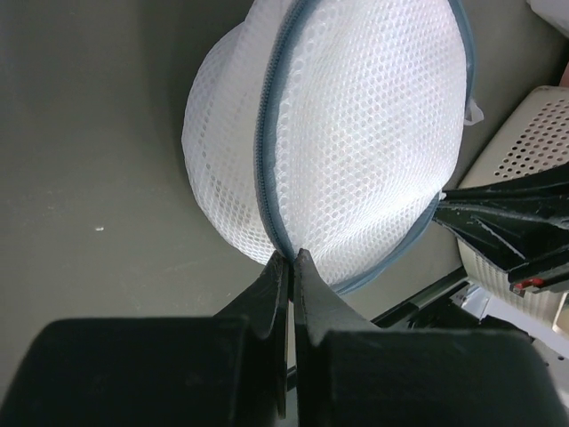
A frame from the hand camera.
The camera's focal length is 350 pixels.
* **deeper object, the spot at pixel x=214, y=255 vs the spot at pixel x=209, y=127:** the spot at pixel x=214, y=255
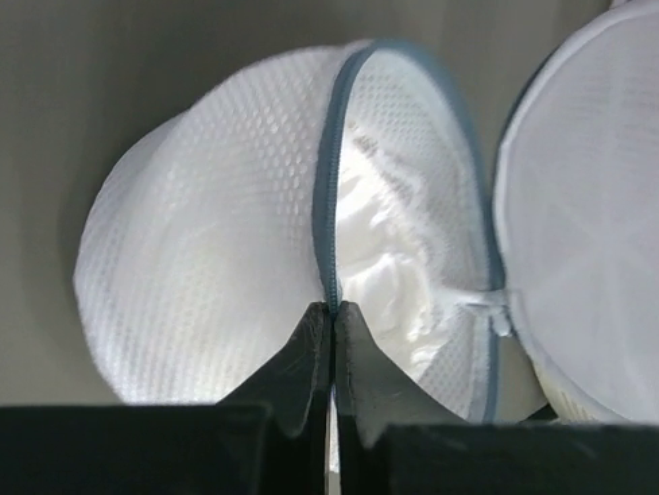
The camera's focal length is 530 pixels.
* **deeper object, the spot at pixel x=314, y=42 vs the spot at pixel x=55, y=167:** the spot at pixel x=314, y=42
